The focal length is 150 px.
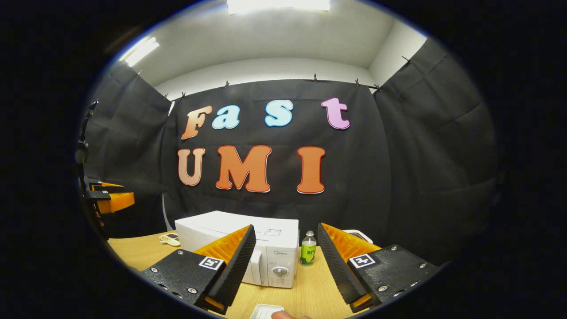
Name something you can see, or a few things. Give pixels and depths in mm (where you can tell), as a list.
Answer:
- white slotted tray (266,311)
- small divided dish (169,239)
- green-labelled bottle (307,250): 469 mm
- microwave (270,253): 297 mm

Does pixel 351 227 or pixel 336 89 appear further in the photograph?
pixel 336 89

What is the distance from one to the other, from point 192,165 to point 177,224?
60.4cm

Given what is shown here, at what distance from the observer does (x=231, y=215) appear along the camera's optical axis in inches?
22.99

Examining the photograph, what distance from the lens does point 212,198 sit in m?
0.786

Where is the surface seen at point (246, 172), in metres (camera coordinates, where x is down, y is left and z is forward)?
(0.062, 0.218, 0.790)

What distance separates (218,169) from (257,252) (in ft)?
2.144

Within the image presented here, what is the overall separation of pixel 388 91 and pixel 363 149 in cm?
64.8

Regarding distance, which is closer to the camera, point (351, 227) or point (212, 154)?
point (351, 227)

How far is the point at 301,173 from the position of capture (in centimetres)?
77.6

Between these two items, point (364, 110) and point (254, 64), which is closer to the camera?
point (364, 110)

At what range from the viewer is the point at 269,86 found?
3.015 ft

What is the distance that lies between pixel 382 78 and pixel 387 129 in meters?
1.389

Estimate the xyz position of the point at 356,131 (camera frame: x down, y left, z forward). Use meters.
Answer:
(-0.232, -0.461, 0.804)

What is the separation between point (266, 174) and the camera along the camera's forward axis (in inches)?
30.85

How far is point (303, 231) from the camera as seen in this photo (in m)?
0.717

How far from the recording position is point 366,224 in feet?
2.221

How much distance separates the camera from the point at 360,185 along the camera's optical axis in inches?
28.90
